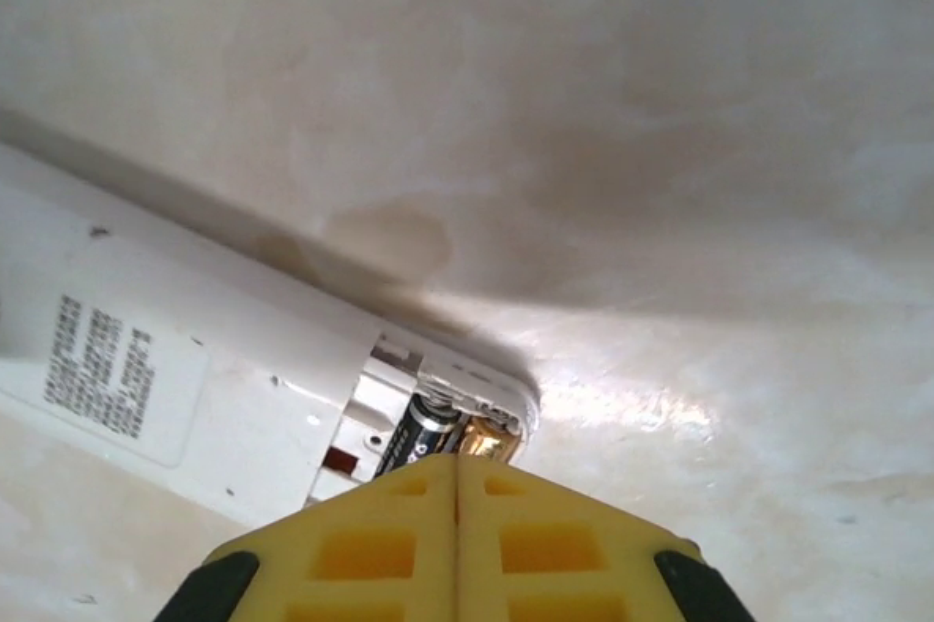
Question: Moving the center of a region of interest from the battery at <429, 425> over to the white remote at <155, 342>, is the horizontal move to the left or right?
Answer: left

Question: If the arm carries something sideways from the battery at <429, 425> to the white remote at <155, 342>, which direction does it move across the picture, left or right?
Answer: left

